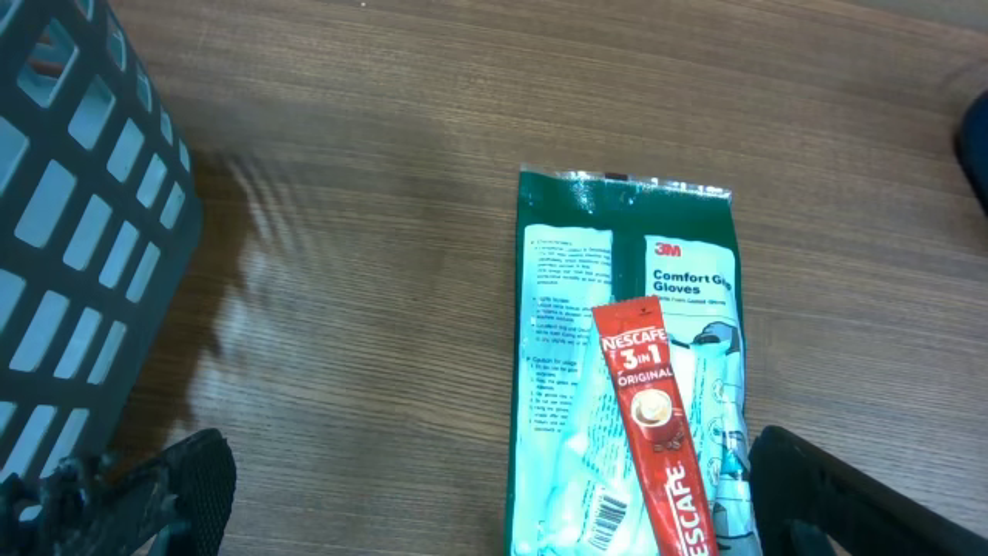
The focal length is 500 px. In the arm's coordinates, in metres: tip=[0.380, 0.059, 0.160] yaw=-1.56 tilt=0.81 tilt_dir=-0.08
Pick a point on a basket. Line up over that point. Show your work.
Basket: at (101, 209)
Where the gripper would land: (460, 460)
Gap right in the picture ≈ -0.137 m
Gap up in the picture ≈ 0.083 m
Picture right, in the arm's axes = (cos(yaw), sin(yaw)) = (cos(-1.56), sin(-1.56)) = (0.011, -1.000)
Picture up, in the arm's axes = (-sin(yaw), cos(yaw)) = (1.000, 0.011)
Move = gap right × picture right + gap up × picture up = -0.137 × (0.011, -1.000) + 0.083 × (1.000, 0.011) = (0.081, 0.138) m
New position = tip + move = (0.380, 0.059) + (0.081, 0.138) = (0.461, 0.197) m
Distance to move = √(0.081² + 0.138²) = 0.160 m
Lined up before moving (within 0.02 m)? 0.160 ≥ 0.02, so no
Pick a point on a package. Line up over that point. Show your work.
Package: at (625, 238)
Where the gripper would land: (460, 460)
Gap right in the picture ≈ 0.091 m
Gap up in the picture ≈ 0.122 m
Picture right, in the arm's axes = (cos(yaw), sin(yaw)) = (cos(-1.56), sin(-1.56)) = (0.011, -1.000)
Picture up, in the arm's axes = (-sin(yaw), cos(yaw)) = (1.000, 0.011)
Move = gap right × picture right + gap up × picture up = 0.091 × (0.011, -1.000) + 0.122 × (1.000, 0.011) = (0.123, -0.090) m
New position = tip + move = (0.380, 0.059) + (0.123, -0.090) = (0.503, -0.031) m
Distance to move = √(0.123² + (-0.090)²) = 0.152 m
Lined up before moving (within 0.02 m)? 0.152 ≥ 0.02, so no
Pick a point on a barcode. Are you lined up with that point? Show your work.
Barcode: at (612, 508)
Where the gripper would land: (460, 460)
Gap right in the picture ≈ 0.067 m
Gap up in the picture ≈ -0.021 m
Picture right, in the arm's axes = (cos(yaw), sin(yaw)) = (cos(-1.56), sin(-1.56)) = (0.011, -1.000)
Picture up, in the arm's axes = (-sin(yaw), cos(yaw)) = (1.000, 0.011)
Move = gap right × picture right + gap up × picture up = 0.067 × (0.011, -1.000) + (-0.021) × (1.000, 0.011) = (-0.020, -0.067) m
New position = tip + move = (0.380, 0.059) + (-0.020, -0.067) = (0.360, -0.008) m
Distance to move = √((-0.020)² + (-0.067)²) = 0.070 m
Lined up (within 0.02 m)? 0.070 ≥ 0.02, so no
